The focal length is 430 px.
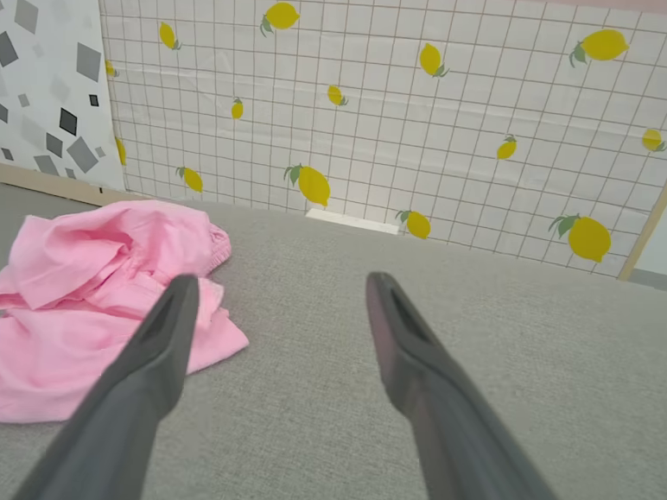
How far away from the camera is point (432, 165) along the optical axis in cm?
94.1

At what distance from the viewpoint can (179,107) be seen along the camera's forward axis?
3.325 feet

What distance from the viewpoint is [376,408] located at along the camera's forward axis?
10.62 inches

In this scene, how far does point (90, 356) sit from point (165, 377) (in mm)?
213

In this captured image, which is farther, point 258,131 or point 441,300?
point 258,131

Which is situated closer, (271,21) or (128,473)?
(128,473)

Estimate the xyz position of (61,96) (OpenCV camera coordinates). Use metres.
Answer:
(-0.763, -0.440, 1.077)

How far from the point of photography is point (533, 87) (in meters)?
0.834

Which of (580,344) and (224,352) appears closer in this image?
(224,352)

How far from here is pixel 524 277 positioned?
439mm

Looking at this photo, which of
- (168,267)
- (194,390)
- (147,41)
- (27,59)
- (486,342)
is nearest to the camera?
(194,390)

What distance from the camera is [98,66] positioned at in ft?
3.291

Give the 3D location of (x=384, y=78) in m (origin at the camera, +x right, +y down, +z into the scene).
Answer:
(0.100, -0.351, 0.880)

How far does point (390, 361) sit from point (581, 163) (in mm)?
929

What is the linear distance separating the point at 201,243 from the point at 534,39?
2.467 feet

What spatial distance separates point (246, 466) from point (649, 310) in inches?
15.28

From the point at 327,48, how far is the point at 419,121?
0.796ft

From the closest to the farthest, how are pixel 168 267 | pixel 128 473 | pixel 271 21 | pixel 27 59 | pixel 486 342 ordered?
pixel 128 473 → pixel 168 267 → pixel 486 342 → pixel 271 21 → pixel 27 59

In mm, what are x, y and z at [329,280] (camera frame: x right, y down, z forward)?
(-4, 27, 390)

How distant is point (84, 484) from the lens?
5.5cm

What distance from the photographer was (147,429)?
7.2cm

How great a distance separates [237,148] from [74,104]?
20.06 inches

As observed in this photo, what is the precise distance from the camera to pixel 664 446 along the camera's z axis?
0.905 feet
